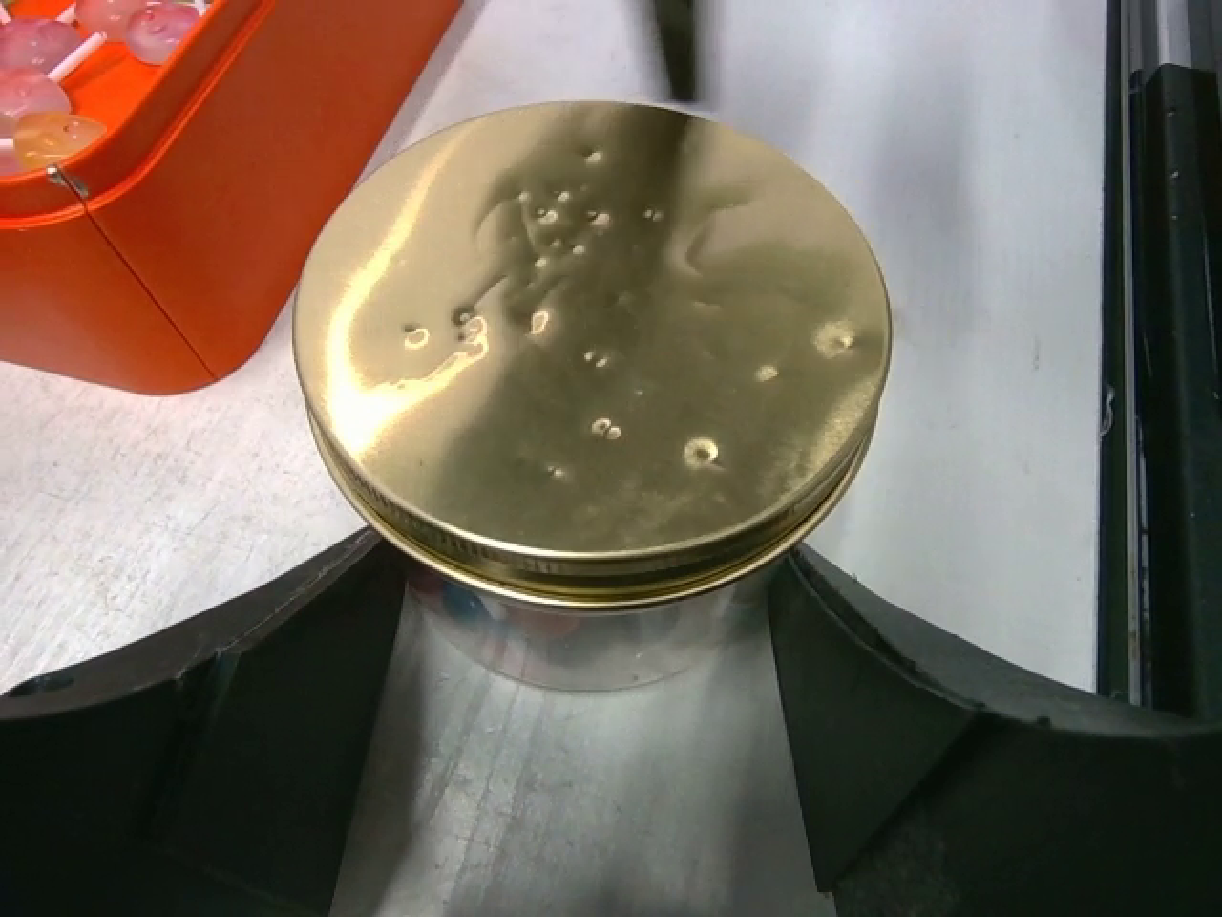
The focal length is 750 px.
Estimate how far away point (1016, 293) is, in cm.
18.8
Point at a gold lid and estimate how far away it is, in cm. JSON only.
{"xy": [592, 325], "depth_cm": 9.7}
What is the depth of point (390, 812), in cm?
13.1
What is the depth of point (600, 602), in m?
0.090
